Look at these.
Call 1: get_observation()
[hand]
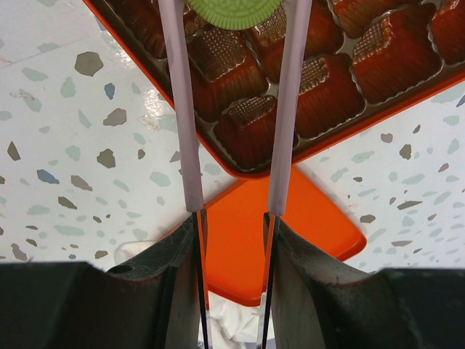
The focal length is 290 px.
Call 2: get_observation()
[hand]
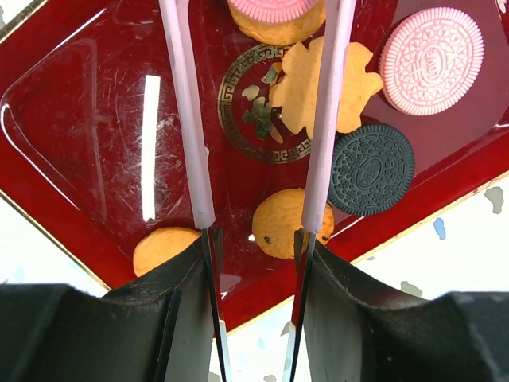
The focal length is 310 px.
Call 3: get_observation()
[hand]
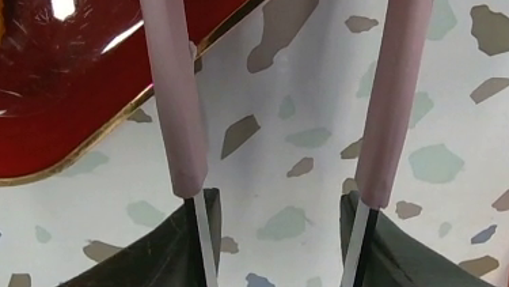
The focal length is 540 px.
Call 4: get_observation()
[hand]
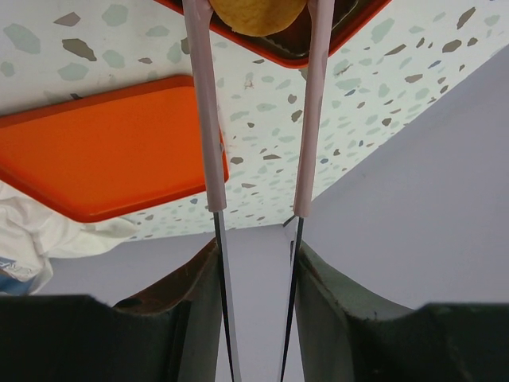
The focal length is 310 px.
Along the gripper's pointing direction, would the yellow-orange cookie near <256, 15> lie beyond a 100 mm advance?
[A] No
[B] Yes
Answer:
A
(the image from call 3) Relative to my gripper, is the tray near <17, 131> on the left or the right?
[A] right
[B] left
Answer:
B
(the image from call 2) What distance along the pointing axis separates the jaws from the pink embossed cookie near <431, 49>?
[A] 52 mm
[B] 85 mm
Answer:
A
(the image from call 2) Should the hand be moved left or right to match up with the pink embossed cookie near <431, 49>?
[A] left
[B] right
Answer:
B
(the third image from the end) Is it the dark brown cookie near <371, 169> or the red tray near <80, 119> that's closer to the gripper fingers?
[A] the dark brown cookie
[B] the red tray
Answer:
A
